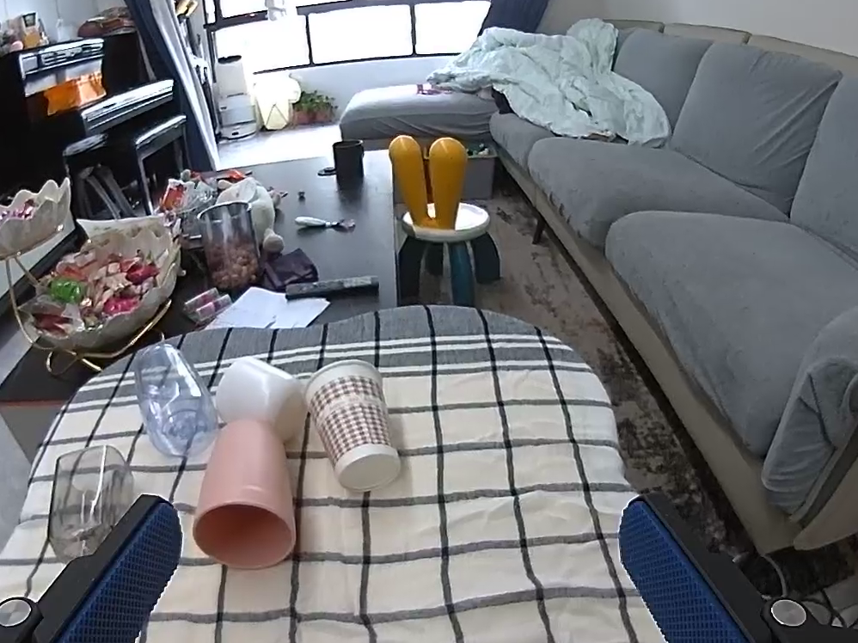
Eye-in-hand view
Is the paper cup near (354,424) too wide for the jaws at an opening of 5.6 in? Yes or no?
no
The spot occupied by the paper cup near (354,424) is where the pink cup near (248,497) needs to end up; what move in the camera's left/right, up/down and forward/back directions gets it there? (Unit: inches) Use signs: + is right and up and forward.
[2.5, 1.5, 2.9]
